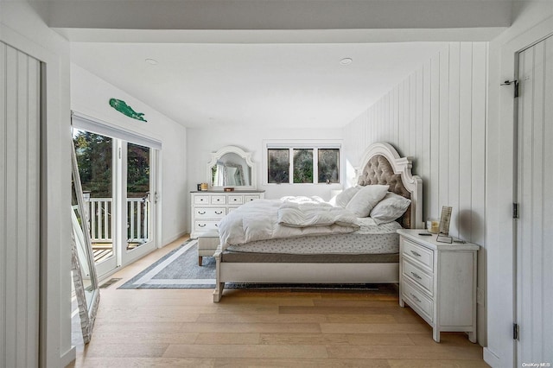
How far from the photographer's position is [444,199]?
6.77ft

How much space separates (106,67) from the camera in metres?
2.44

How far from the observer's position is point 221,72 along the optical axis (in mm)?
2527

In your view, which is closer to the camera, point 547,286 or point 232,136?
point 547,286

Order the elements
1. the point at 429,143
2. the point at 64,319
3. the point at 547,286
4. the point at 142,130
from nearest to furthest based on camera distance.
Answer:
1. the point at 547,286
2. the point at 64,319
3. the point at 429,143
4. the point at 142,130

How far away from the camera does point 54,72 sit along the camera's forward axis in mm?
1378

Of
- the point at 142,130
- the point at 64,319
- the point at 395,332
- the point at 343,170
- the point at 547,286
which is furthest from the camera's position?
the point at 343,170

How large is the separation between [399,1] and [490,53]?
692 mm

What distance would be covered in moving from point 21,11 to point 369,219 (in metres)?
2.99

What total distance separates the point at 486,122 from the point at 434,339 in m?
1.57

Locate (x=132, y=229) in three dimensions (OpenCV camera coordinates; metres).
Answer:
(-2.13, 0.67, 3.49)

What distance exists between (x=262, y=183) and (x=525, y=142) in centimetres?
426

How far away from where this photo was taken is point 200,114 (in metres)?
4.15

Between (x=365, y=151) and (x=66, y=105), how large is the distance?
3.47m

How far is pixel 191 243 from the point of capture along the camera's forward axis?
432 cm

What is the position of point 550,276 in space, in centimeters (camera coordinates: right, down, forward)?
(139, 47, 120)

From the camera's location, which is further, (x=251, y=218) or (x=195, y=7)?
(x=251, y=218)

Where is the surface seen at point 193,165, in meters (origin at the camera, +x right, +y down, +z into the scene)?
(-1.83, -0.41, 5.23)

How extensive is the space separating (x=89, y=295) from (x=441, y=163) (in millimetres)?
3370

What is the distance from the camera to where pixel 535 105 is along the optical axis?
4.17 feet

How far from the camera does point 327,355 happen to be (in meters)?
1.56

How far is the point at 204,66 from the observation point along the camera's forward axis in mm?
2414

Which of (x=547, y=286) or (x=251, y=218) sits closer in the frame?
(x=547, y=286)
